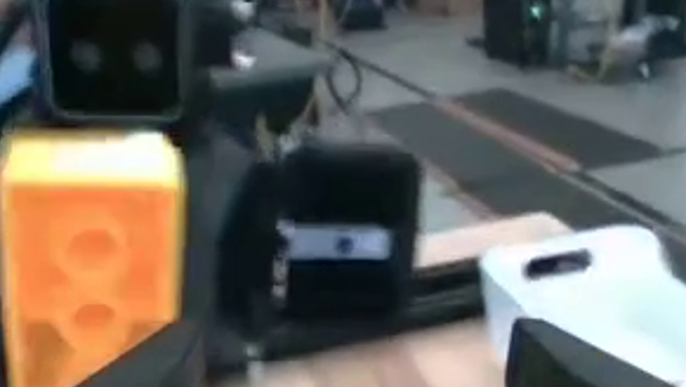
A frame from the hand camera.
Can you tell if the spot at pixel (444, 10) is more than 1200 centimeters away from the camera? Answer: Nope
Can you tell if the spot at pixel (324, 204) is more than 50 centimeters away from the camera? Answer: Nope
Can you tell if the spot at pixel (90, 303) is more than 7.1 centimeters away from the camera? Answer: Yep
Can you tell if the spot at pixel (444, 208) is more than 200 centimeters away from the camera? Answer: Yep
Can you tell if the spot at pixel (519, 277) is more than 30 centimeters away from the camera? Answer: Yep
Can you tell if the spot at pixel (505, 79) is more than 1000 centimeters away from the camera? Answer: Nope
